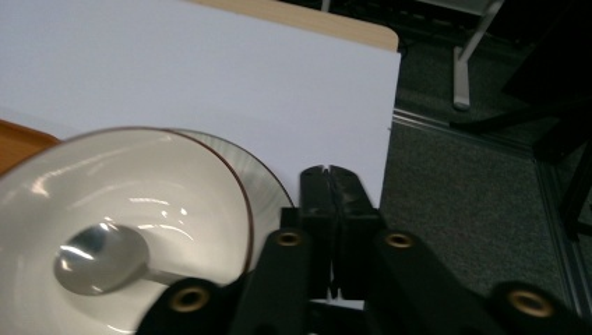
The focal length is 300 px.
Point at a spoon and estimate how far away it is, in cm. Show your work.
Location: (101, 260)
Opposite edges: (112, 224), (121, 287)
Size in the image = √((121 − 112)² + (287 − 224)²) = 64 px
True size ≈ 3.0 cm
Depth = focal length × true size / size in the image = 300 × 3.0 / 64 = 14.1 cm
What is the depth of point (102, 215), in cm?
15.2
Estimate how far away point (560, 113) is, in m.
1.088
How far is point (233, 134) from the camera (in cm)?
25.2
